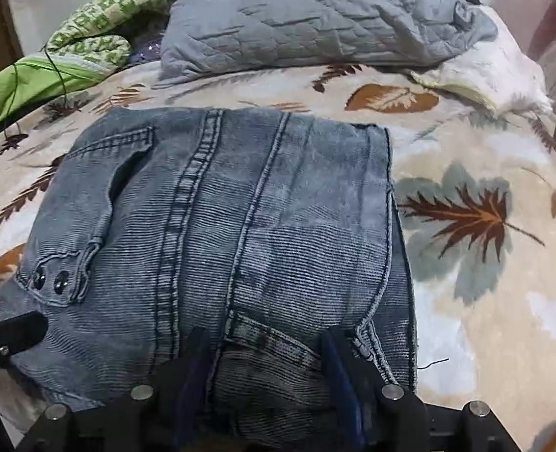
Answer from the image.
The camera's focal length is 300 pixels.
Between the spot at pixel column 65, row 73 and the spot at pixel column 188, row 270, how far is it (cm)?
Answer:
My estimate is 70.2 cm.
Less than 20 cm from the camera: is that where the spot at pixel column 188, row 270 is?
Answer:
Yes.
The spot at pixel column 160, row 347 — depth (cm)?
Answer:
The spot at pixel column 160, row 347 sits about 11.2 cm away.
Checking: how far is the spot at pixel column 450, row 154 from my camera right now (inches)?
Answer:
That's 9.3 in.
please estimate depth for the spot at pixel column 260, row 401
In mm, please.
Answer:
Roughly 102 mm.
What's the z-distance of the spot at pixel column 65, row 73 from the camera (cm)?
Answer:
About 50.4 cm.
